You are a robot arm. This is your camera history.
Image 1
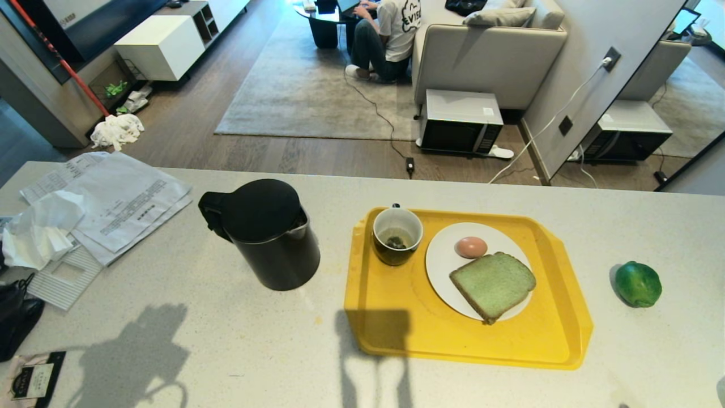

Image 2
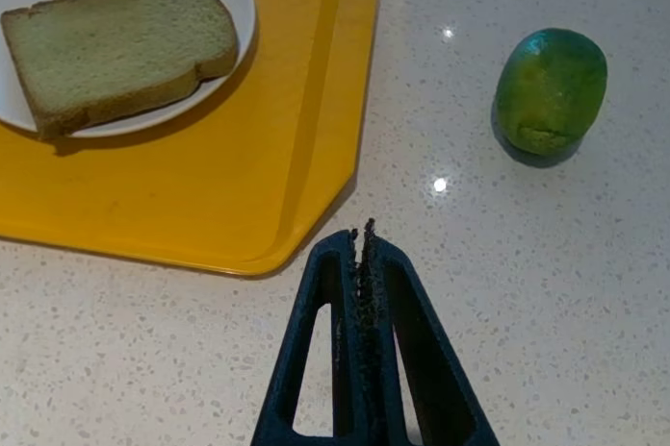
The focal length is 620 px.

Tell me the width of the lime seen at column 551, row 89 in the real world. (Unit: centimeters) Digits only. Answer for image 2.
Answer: 5.7
